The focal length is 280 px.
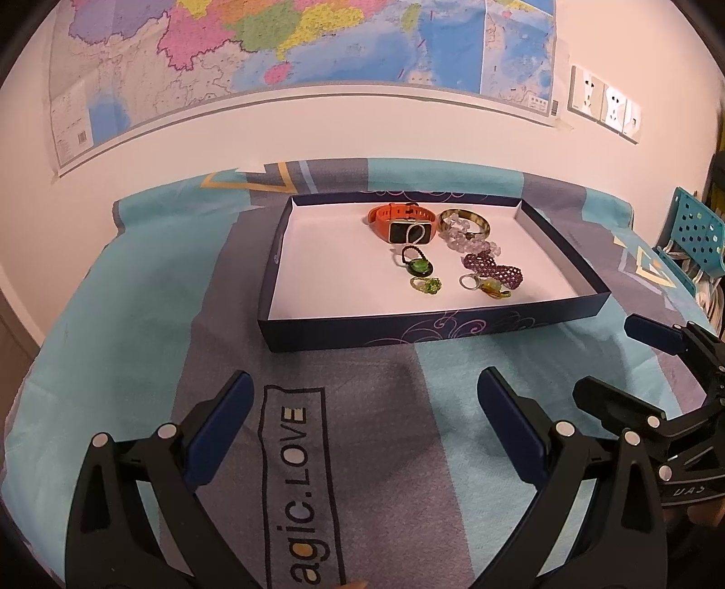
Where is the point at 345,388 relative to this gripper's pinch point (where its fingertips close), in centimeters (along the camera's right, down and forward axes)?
(-1.2, 2.3, 3.1)

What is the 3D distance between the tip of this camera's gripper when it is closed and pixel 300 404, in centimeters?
5.4

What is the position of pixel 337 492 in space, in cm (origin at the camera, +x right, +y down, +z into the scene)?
(-1.4, 10.2, 11.5)

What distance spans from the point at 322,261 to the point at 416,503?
0.204 meters

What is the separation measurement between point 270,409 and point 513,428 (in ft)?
0.426

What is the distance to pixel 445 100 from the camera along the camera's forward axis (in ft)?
1.006

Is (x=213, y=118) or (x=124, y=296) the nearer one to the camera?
(x=124, y=296)

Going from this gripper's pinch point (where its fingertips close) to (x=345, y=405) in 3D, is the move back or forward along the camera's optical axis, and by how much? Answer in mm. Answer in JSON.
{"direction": "forward", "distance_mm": 23}

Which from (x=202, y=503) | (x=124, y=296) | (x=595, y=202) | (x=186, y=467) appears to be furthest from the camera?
(x=595, y=202)

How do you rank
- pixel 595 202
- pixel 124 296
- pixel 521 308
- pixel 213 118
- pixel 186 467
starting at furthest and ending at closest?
1. pixel 595 202
2. pixel 213 118
3. pixel 124 296
4. pixel 521 308
5. pixel 186 467

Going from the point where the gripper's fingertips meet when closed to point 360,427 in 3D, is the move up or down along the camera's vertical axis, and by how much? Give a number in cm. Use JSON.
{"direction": "down", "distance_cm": 4.1}

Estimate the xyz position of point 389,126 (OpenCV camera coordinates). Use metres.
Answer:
(0.033, -0.227, 0.330)

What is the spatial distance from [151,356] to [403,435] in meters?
0.191

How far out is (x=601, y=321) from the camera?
0.651ft

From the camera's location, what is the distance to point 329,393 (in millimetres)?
160

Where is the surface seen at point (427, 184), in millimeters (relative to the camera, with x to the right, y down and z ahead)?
(90, -154, 368)

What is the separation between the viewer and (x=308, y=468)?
0.124 m

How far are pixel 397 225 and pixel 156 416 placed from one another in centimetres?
25.6

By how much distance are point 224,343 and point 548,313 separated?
24.6 centimetres

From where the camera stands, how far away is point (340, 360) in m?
0.176

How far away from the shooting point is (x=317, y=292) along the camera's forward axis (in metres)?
0.220

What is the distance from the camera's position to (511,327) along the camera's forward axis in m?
0.189

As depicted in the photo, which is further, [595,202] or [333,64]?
[595,202]

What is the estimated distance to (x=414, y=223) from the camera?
0.256 meters

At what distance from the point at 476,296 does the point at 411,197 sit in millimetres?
147

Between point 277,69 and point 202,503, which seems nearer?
point 202,503

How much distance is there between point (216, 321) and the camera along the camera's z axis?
0.640 ft
